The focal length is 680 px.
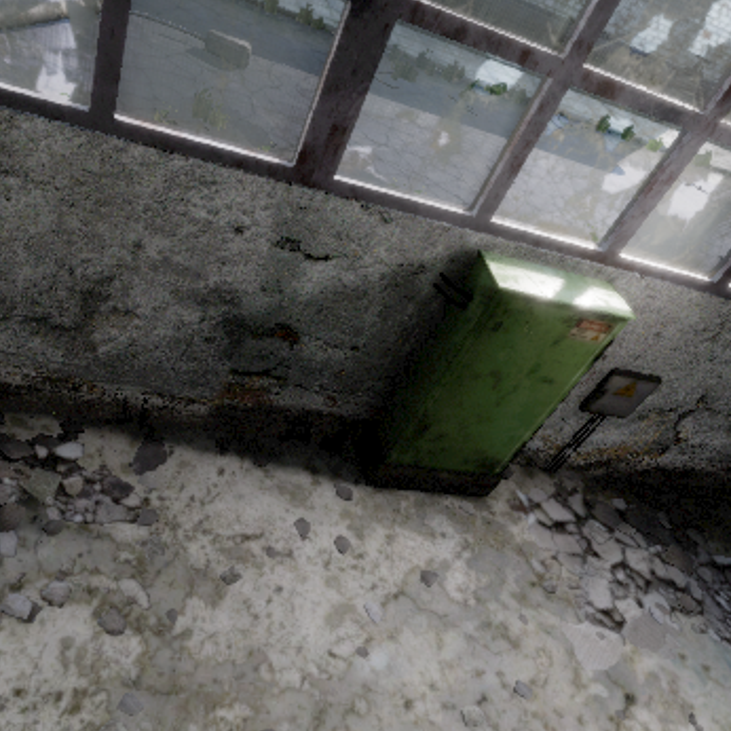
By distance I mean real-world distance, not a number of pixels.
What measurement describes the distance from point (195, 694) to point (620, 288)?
4777 millimetres

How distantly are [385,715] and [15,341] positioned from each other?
403 cm

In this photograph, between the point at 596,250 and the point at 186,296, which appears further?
the point at 596,250

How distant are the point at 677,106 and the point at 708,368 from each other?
3.15m

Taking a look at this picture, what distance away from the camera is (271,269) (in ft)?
17.0

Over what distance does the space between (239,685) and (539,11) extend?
84.6ft

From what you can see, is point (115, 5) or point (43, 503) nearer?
point (115, 5)

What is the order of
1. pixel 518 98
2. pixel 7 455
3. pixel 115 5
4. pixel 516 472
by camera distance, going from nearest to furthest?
pixel 115 5 → pixel 7 455 → pixel 516 472 → pixel 518 98

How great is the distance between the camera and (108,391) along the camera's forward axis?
5.70 meters

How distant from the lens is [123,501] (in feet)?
17.6

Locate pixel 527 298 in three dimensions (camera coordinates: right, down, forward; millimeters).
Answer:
(1227, -486, 5305)

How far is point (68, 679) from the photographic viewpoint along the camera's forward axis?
423 cm

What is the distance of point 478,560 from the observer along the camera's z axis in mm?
6439

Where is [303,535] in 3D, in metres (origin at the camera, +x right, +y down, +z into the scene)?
(-0.55, 1.51, 5.81)

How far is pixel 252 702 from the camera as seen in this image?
4.60m

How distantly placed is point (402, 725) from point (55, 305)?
4.09m

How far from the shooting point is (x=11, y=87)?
402 centimetres

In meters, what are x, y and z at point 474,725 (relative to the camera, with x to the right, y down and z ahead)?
(0.84, 2.83, 5.13)

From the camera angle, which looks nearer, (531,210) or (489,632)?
(489,632)

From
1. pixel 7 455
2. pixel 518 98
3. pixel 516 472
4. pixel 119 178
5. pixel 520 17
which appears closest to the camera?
pixel 119 178

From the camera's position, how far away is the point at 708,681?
6.48m

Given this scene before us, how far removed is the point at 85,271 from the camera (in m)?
4.87

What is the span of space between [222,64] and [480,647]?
11762 millimetres
